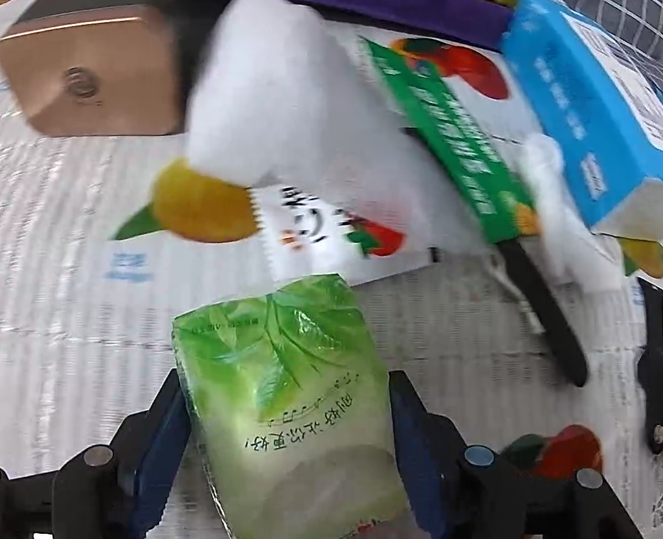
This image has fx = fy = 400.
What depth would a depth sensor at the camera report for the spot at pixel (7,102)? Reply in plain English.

The spot at pixel (7,102) sits about 6.1 inches away.

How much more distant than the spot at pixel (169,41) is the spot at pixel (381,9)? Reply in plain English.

Estimated 3.5 inches.

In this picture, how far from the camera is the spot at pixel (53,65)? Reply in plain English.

I'd estimate 4.5 inches.

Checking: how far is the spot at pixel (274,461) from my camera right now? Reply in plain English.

3.6 inches or so.

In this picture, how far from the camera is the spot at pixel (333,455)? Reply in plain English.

About 3.7 inches.

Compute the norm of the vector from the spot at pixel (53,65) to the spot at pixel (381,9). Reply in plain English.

Just about 7.4 inches.

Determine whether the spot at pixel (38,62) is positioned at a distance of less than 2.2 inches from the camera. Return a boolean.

False

